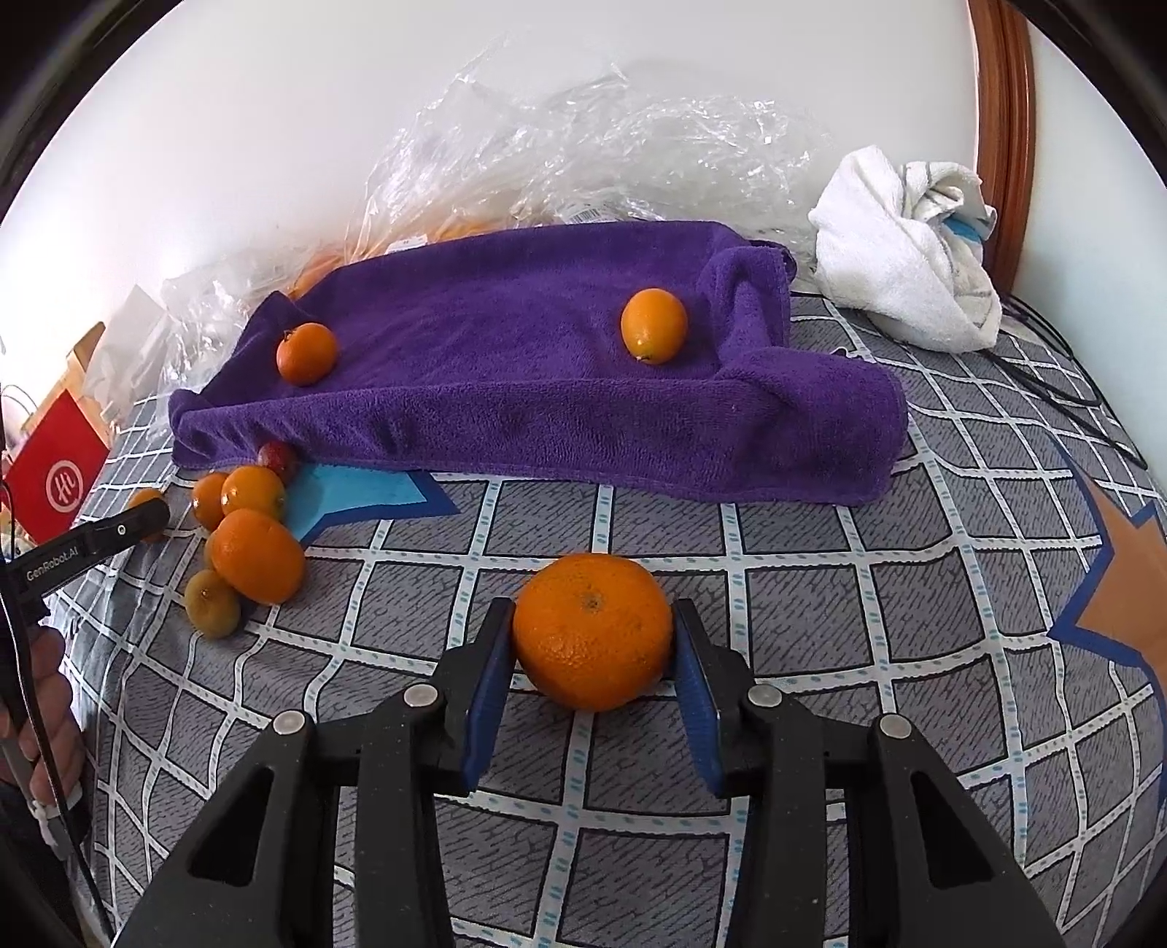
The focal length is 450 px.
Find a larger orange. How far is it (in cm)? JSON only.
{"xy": [593, 620], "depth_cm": 9.9}
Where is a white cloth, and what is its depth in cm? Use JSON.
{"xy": [897, 251], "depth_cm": 17.5}
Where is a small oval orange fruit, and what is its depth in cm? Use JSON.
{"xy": [654, 321], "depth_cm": 18.7}
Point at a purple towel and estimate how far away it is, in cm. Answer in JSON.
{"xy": [483, 354], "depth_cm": 22.7}
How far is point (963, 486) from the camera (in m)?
0.133
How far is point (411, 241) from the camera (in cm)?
34.0
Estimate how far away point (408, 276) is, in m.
0.308
